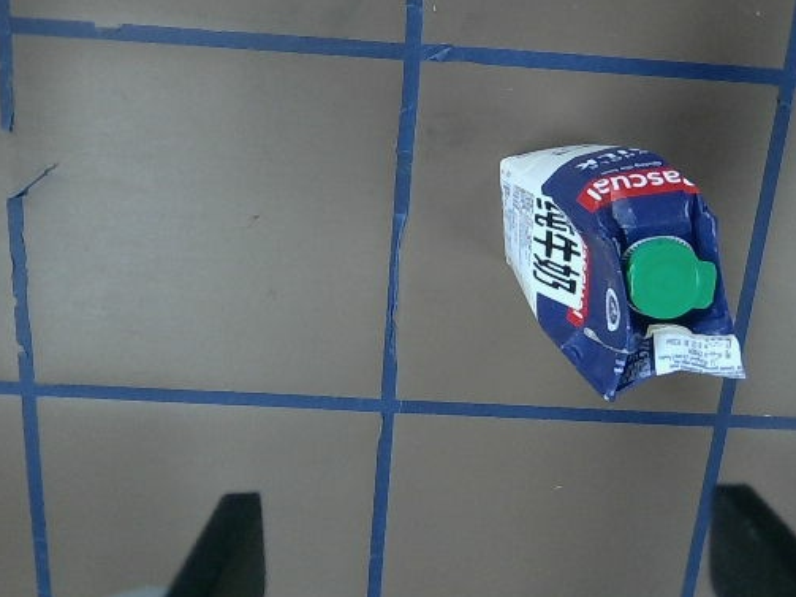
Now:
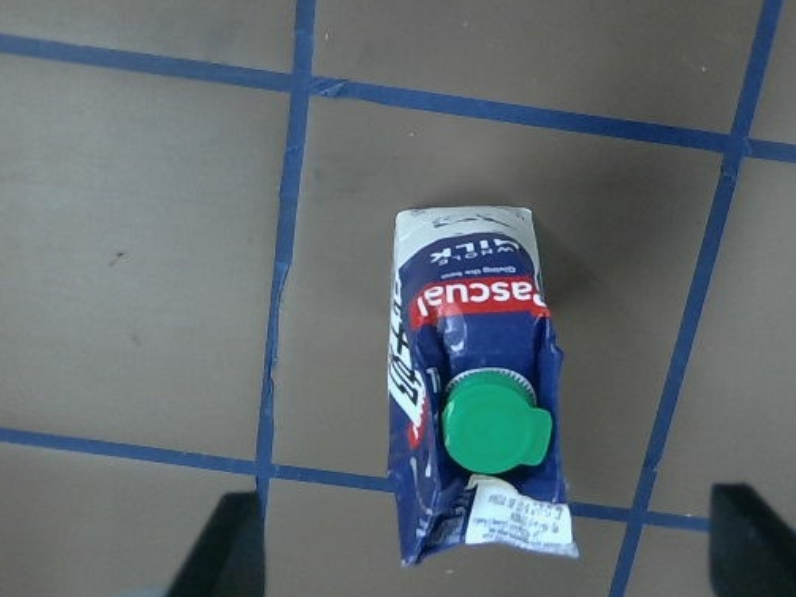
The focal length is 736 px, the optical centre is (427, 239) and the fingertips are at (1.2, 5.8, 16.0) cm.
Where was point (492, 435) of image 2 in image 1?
[669, 286]
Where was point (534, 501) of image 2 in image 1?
[705, 337]
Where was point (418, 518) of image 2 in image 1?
[614, 360]
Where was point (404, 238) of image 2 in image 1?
[526, 171]
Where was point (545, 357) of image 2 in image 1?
[702, 222]
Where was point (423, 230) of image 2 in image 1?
[546, 159]
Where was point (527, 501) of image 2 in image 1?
[699, 339]
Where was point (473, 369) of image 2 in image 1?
[645, 238]
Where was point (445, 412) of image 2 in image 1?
[629, 271]
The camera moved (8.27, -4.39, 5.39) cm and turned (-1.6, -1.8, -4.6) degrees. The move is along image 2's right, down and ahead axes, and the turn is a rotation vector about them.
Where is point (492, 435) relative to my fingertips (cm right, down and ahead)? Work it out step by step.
Match in image 1: (669, 286)
Lens distortion: small
Corrected for the turn = (669, 286) rotated by (1.6, 1.8, 4.6) degrees = (691, 286)
Disparity in x = 691 − 492 = 199 px
Pixels from centre = 691 − 427 = 264 px
Depth = (focal length × move right − pixels from centre × move ahead) / disparity = (736 × 8.27 − 264 × 5.39) / 199 = (6086.72 − 1422.96) / 199 = 4663.76 / 199 = 23.4 cm
Right of the camera = (x − centre x) × depth / focal length = (492 − 427) × 23.4 / 736 = 2.1 cm
Down from the camera = (y − centre y) × depth / focal length = (435 − 239) × 23.4 / 736 = 6.2 cm
Offset = (right, down, depth) − fingertips = (2.1, 6.2, 23.4) − (1.2, 5.8, 16.0) = (0.9, 0.4, 7.4) cm
If I closed now, would that point be between the fingertips? no
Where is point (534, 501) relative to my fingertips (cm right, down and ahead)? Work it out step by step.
Match in image 1: (705, 337)
Lens distortion: small
Corrected for the turn = (705, 337) rotated by (1.6, 1.8, 4.6) degrees = (723, 340)
Disparity in x = 723 − 534 = 189 px
Pixels from centre = 723 − 427 = 296 px
Depth = (focal length × move right − pixels from centre × move ahead) / disparity = (736 × 8.27 − 296 × 5.39) / 189 = (6086.72 − 1595.44) / 189 = 4491.28 / 189 = 23.8 cm
Right of the camera = (x − centre x) × depth / focal length = (534 − 427) × 23.8 / 736 = 3.5 cm
Down from the camera = (y − centre y) × depth / focal length = (501 − 239) × 23.8 / 736 = 8.5 cm
Offset = (right, down, depth) − fingertips = (3.5, 8.5, 23.8) − (1.2, 5.8, 16.0) = (2.3, 2.7, 7.8) cm
If I closed now, would that point be between the fingertips? no
